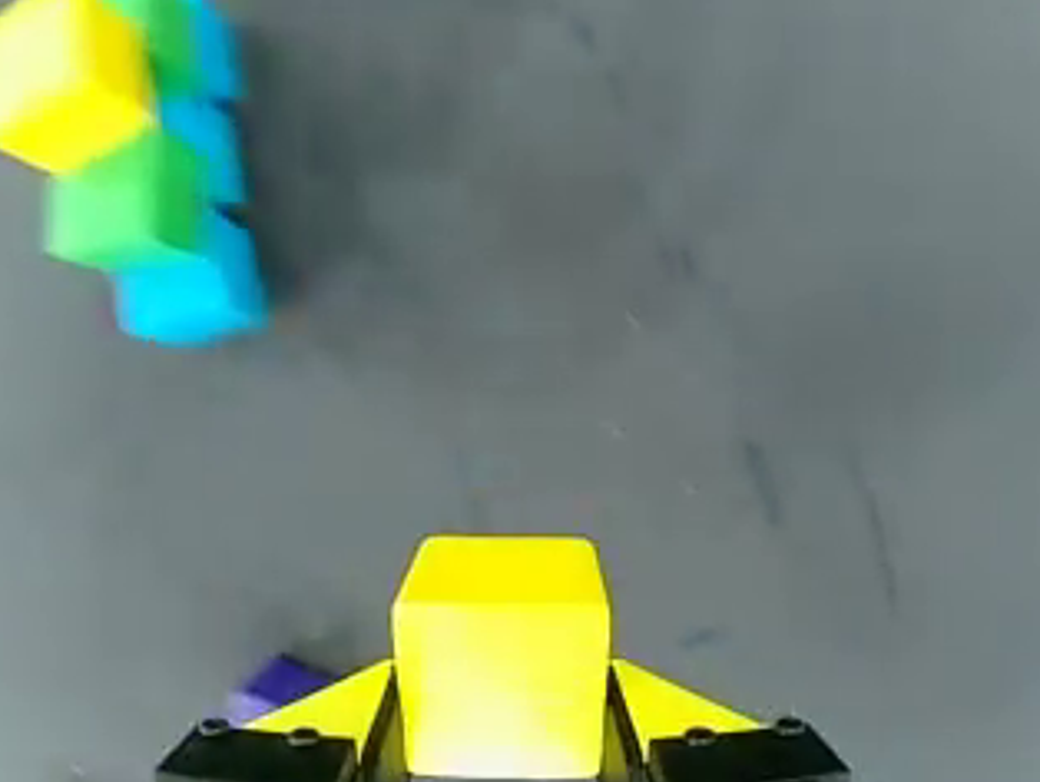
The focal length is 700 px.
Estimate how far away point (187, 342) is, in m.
0.197
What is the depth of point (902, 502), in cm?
19.7
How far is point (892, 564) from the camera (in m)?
0.198
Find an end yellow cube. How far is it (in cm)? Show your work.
Position in the image: (501, 621)
Edges: (395, 657), (607, 657)
Span in pixels = 607 - 395 = 212 px
Actual span ≈ 3.0 cm
Depth = focal length * actual span / span in pixels = 700 * 3.0 / 212 = 9.9 cm
